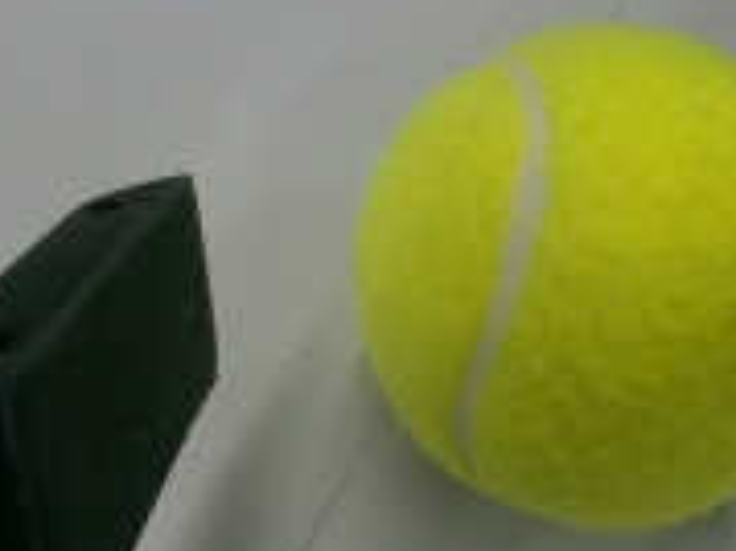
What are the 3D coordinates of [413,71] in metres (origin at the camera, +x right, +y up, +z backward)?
(0.009, 0.040, -0.176)

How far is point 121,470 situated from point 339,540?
54mm

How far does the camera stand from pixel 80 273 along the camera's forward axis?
0.084m

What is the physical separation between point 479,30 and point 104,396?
4.96 inches

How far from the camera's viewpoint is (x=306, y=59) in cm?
17.4

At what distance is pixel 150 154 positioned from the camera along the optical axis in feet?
0.523

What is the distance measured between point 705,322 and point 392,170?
4.2cm

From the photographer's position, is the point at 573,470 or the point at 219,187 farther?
the point at 219,187

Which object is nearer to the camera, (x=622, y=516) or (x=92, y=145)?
(x=622, y=516)

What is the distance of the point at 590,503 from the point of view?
0.339 feet

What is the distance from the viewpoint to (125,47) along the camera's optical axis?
0.554 feet

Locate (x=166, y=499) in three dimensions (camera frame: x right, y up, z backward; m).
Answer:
(-0.029, -0.033, -0.133)

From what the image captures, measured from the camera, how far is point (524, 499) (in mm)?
107

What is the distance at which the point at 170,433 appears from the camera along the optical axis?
0.320 ft

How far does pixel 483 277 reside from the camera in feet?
0.314

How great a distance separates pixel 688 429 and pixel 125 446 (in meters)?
0.058

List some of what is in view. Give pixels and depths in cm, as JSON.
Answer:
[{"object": "ball", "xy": [610, 265], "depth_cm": 9.1}]

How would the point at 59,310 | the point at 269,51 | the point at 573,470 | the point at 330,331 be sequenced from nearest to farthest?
1. the point at 59,310
2. the point at 573,470
3. the point at 330,331
4. the point at 269,51
